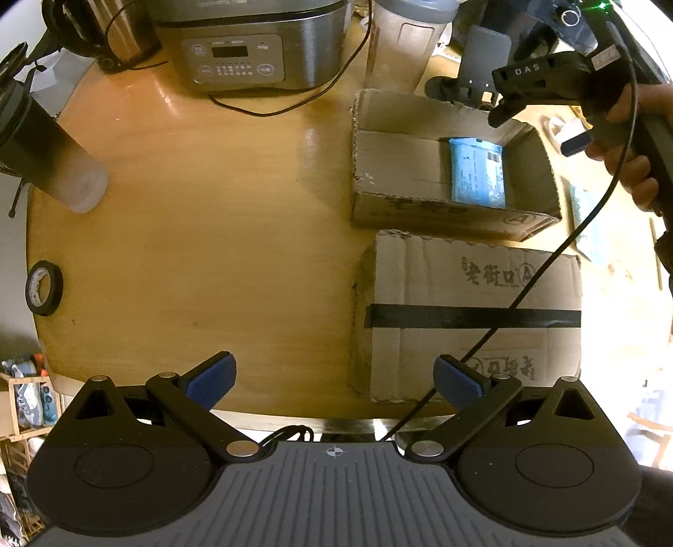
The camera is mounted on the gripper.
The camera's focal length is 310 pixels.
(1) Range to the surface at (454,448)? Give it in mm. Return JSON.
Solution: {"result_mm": 58}
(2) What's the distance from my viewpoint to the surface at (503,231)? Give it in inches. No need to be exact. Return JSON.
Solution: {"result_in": 12}
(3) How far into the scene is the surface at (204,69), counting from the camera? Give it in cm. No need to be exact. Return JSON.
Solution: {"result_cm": 27}
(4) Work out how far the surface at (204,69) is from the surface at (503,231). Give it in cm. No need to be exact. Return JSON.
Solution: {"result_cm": 39}
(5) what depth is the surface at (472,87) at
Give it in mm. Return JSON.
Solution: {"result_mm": 313}
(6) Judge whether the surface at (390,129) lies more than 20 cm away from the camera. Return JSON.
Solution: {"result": true}
